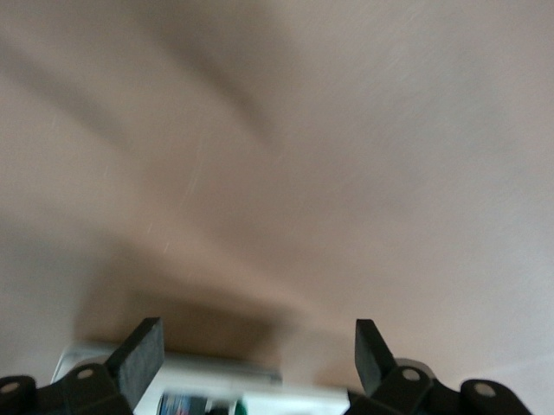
What distance separates the spot at 206,188 from the drawer @ 234,377?
32.3 centimeters
distance camera the drawer @ 234,377
45.4 centimeters
how much behind the spot at 270,19 is the spot at 484,129
4.6 centimeters
Please compare the spot at 109,188 and the spot at 285,356 and say which is nearer to the camera.
The spot at 109,188
Let me know the depth of the spot at 206,188.
24.2 centimeters
Determine the additional camera distance of the spot at 295,320 over the spot at 218,124.
18.1 centimeters
I'm wondering how far the spot at 270,19 is from the spot at 295,320.
31.4 centimeters
Checking: how far is the spot at 218,124 from the spot at 484,129?
16.8 centimeters
